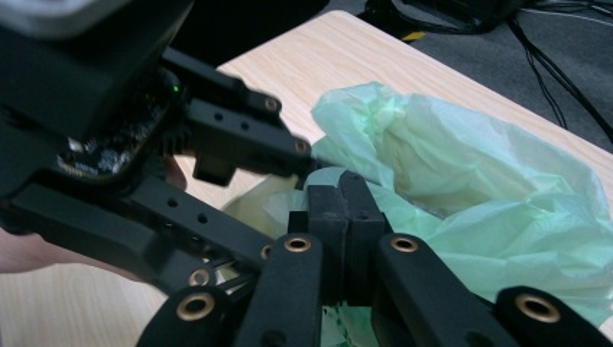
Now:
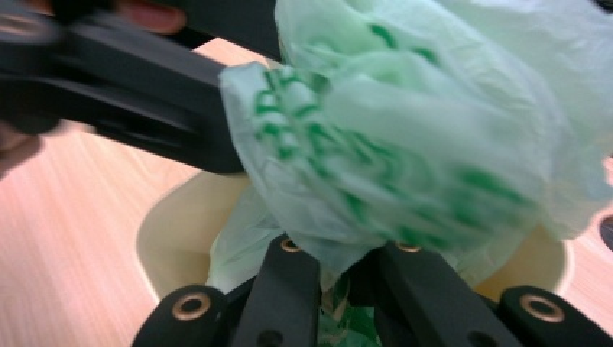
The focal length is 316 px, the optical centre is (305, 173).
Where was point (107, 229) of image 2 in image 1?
hidden
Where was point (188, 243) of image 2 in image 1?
hidden
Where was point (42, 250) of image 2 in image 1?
hidden
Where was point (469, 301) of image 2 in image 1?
on the gripper
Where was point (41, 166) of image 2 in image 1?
hidden
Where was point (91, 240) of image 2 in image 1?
hidden
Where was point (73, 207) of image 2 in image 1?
hidden
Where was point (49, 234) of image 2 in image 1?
hidden
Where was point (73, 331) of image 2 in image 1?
[132, 313]
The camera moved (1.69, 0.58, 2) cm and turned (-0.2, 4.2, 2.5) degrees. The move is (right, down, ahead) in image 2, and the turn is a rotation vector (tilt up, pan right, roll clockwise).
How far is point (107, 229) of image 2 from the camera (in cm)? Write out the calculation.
Same point in image 1: hidden, so can't triangulate
Depth ≈ 31.4 cm
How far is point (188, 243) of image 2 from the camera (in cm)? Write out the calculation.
Same point in image 1: hidden, so can't triangulate
Depth ≈ 18.5 cm
